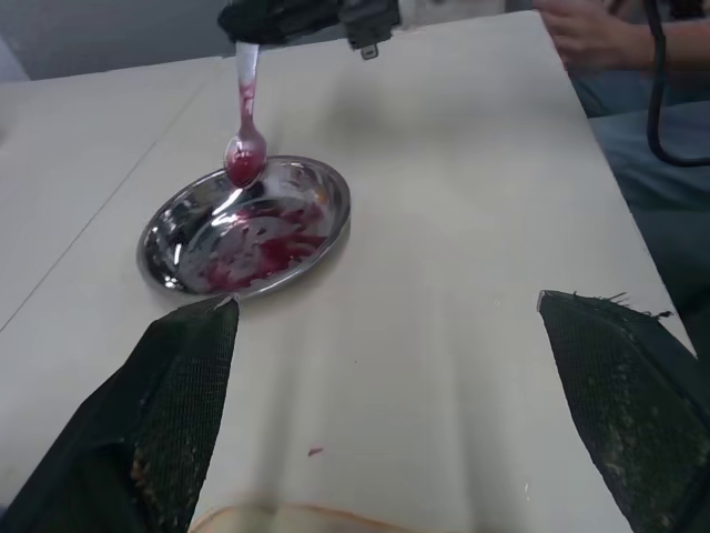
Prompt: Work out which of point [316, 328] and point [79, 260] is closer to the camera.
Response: point [316, 328]

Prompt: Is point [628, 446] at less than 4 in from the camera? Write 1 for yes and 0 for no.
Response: 1

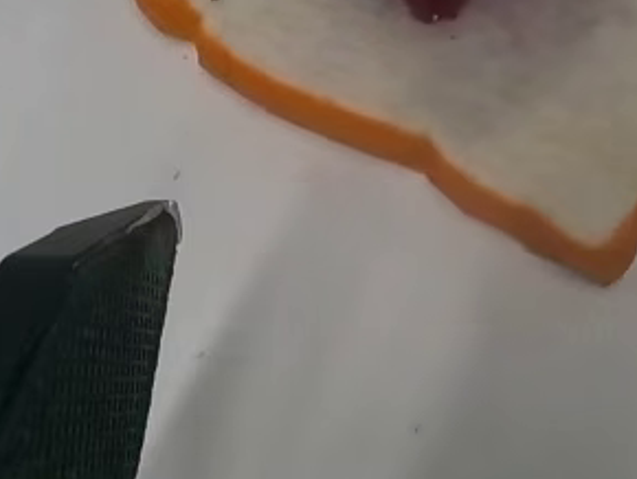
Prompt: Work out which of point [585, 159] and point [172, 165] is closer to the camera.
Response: point [585, 159]

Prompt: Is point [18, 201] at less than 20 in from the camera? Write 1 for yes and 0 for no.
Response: 1

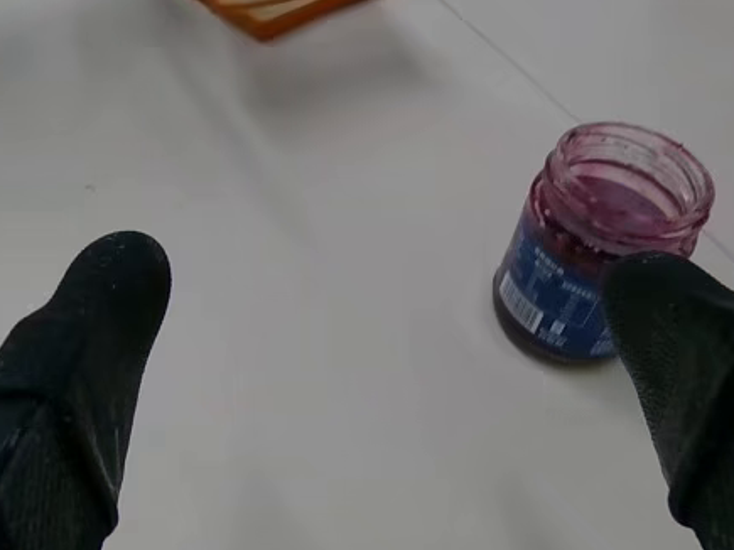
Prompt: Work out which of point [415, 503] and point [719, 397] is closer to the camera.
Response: point [719, 397]

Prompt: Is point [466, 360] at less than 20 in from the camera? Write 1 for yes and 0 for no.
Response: 1

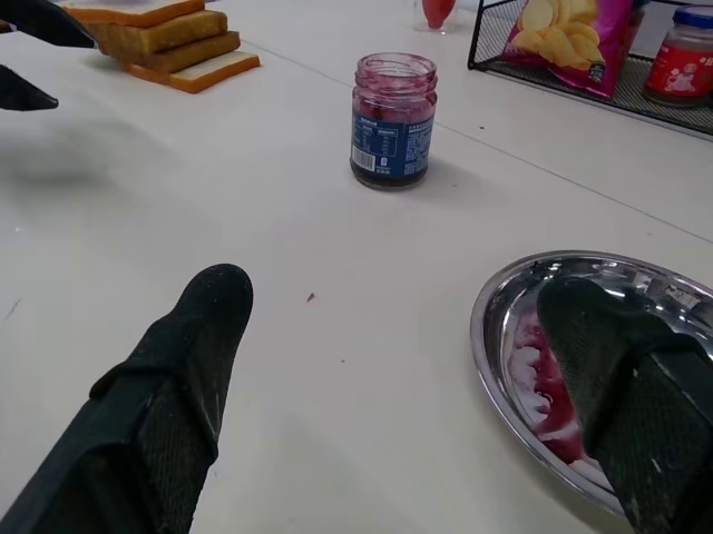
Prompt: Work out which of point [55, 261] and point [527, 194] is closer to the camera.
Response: point [55, 261]

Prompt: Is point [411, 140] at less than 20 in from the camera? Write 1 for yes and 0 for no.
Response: 1

